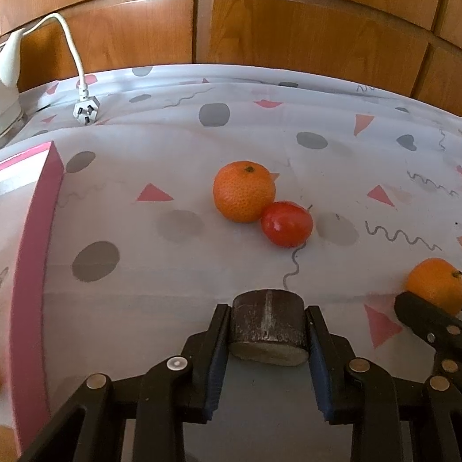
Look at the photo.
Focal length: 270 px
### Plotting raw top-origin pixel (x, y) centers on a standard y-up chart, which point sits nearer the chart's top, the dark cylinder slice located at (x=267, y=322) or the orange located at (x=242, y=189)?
The dark cylinder slice.

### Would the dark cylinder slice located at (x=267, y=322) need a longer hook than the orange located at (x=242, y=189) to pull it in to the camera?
No.

